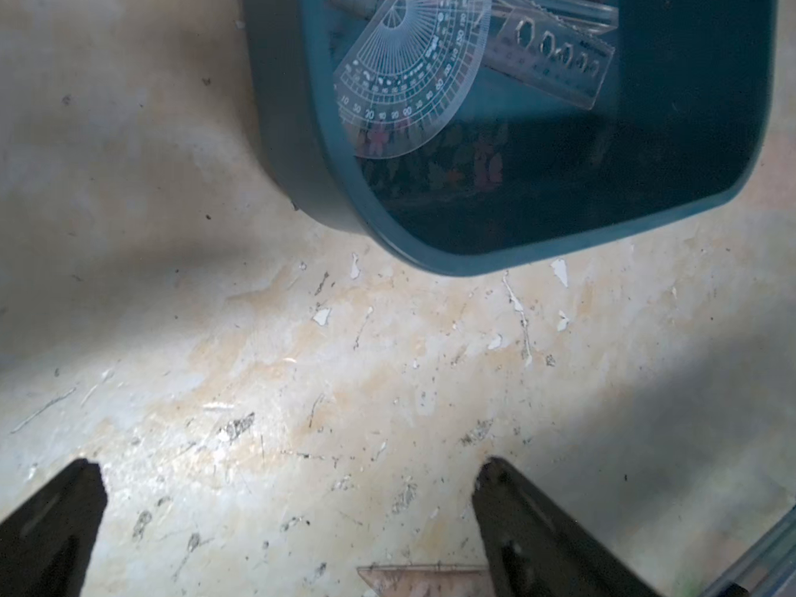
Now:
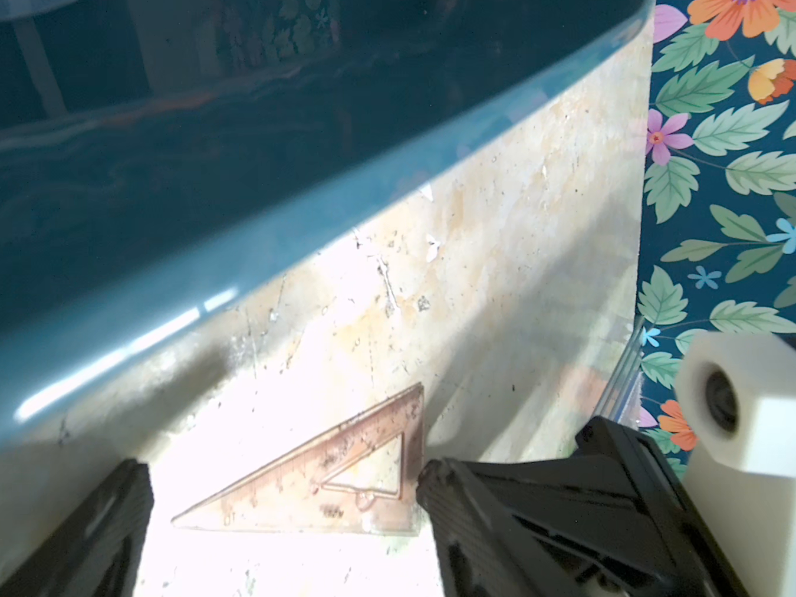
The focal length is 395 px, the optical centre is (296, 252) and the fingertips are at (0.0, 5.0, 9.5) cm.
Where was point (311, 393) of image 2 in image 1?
[466, 385]
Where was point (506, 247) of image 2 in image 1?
[628, 344]
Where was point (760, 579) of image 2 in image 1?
out of view
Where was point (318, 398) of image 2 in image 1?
[469, 391]
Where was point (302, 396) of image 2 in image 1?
[460, 384]
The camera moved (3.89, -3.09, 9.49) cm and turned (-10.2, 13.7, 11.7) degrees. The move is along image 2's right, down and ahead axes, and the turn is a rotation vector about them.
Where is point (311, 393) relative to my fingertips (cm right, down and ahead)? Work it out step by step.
Same point in image 1: (466, 385)
Lens distortion: small
With the camera's turn undone = (466, 385) rotated by (10.2, -13.7, -11.7) degrees = (373, 280)
Parallax in y = 280 - 393 = -113 px
Pixels from centre = 280 - 252 = 28 px
Depth = (focal length × move down - pixels from centre × move ahead) / parallax = (395 × (-3.09) - 28 × 9.49) / (-113) = (-1220.55 - 265.72) / (-113) = -1486.27 / (-113) = 13.2 cm
Right of the camera ≈ 0.5 cm
Down from the camera ≈ 4.4 cm
From the fingertips = (right, down, depth) - fingertips = (0.5, 4.4, 13.2) - (0.0, 5.0, 9.5) = (0.5, -0.6, 3.7) cm
Would closing now pinch that exact spot? no
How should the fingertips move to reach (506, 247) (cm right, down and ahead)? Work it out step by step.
Same point in image 1: (628, 344)
Lens distortion: small, but non-square pixels can throw off triangulation
Depth ≈ 21.8 cm
Right of the camera = (x - centre x) × depth / focal length = (506 - 296) × 21.8 / 395 = 11.6 cm
Down from the camera = (y - centre y) × depth / focal length = (247 - 252) × 21.8 / 395 = -0.3 cm
From the fingertips = (right, down, depth) - fingertips = (11.6, -0.3, 21.8) - (0.0, 5.0, 9.5) = (11.6, -5.3, 12.3) cm
Would closing now pinch that exact spot? no
